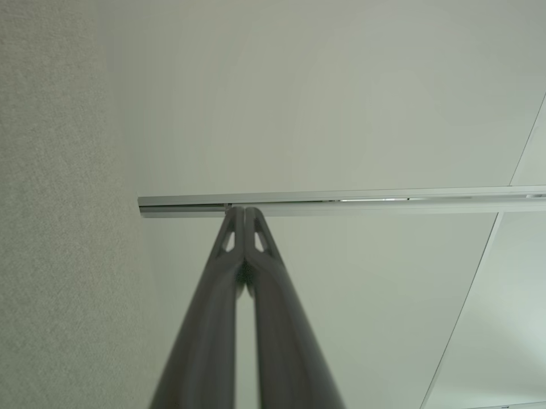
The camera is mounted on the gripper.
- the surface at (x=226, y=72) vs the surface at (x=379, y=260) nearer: the surface at (x=226, y=72)
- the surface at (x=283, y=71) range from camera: 0.535m
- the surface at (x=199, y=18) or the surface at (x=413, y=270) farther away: the surface at (x=413, y=270)
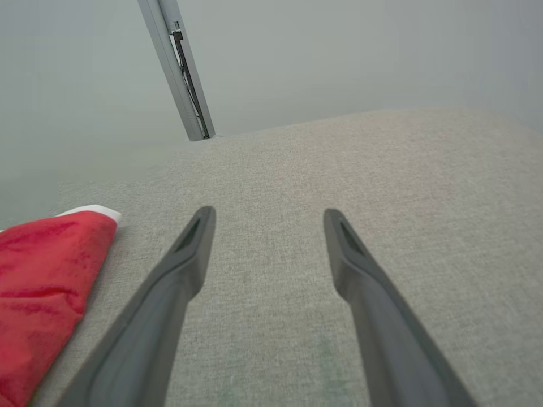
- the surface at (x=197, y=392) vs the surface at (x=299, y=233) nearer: the surface at (x=197, y=392)
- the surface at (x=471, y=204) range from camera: 0.208m
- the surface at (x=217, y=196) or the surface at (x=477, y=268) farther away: the surface at (x=217, y=196)
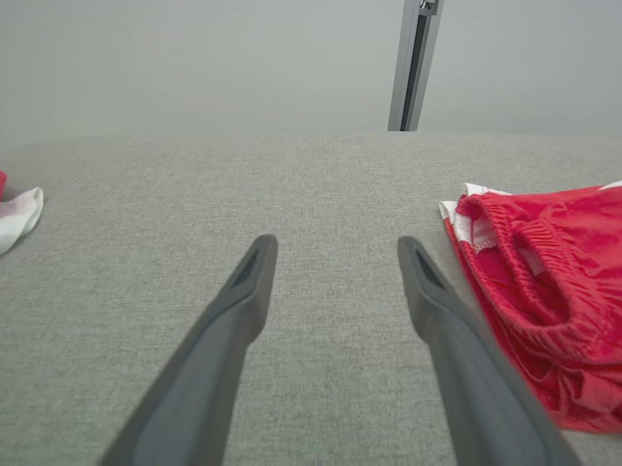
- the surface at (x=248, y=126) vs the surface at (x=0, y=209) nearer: the surface at (x=0, y=209)
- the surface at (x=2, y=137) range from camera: 0.693m
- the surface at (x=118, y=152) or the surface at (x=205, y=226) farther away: the surface at (x=118, y=152)
